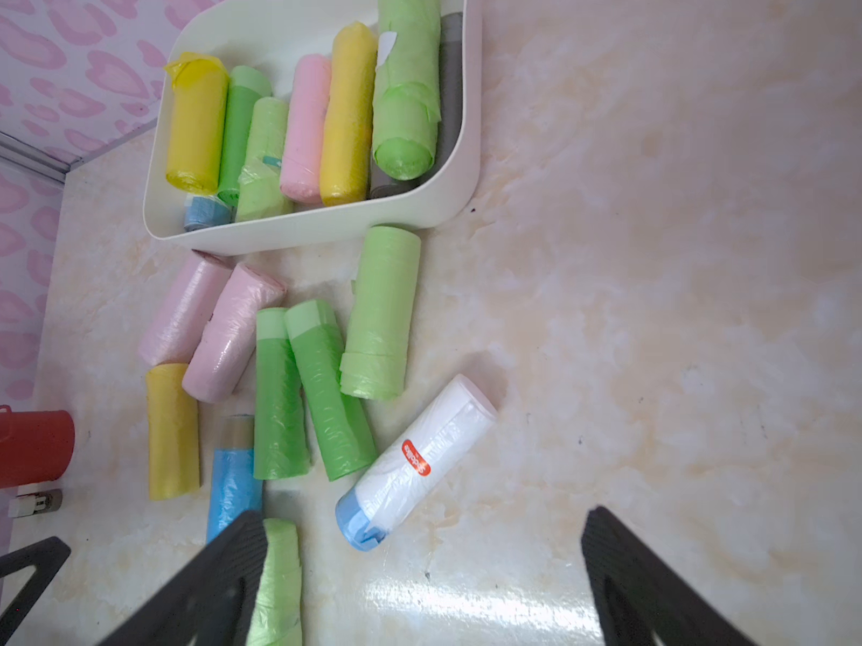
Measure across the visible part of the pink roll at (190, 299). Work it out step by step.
True span: about 12.6 cm
Edge pixels: (158, 364), (212, 255)
Apparent span = sqrt((212 - 158)^2 + (364 - 255)^2) = 122 px
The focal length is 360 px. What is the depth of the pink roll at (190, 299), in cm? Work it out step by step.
Distance = focal length * true span / apparent span = 360 * 12.6 / 122 = 37.2 cm
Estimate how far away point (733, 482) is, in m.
0.228
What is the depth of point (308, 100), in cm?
36.0
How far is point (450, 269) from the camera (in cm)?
32.5
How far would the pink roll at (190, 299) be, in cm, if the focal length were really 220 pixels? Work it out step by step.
Distance = focal length * true span / apparent span = 220 * 12.6 / 122 = 22.7 cm
